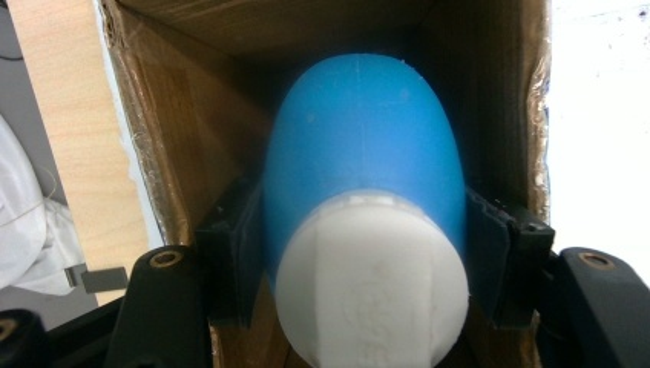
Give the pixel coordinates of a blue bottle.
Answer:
[364,146]

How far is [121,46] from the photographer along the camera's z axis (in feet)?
0.262

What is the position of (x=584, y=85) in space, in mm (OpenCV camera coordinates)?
(172, -66, 219)

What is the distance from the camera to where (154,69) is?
3.56 inches

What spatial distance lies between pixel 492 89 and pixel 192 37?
8.5cm

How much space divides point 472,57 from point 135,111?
8.8cm

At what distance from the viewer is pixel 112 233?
0.966ft

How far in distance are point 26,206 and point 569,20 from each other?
4.327 feet

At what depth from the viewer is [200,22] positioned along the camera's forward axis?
84 mm

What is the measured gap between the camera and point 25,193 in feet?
3.248

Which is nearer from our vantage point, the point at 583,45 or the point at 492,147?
the point at 492,147

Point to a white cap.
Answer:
(371, 284)

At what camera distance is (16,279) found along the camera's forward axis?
3.429ft

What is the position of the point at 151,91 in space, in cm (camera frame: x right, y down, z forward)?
(-4.6, -2.5, 8.8)

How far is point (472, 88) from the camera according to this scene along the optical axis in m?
0.089

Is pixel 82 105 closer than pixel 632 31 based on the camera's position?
No

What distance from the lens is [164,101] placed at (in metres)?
0.094

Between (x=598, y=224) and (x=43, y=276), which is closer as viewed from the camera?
(x=598, y=224)

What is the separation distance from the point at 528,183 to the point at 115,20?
0.101 m
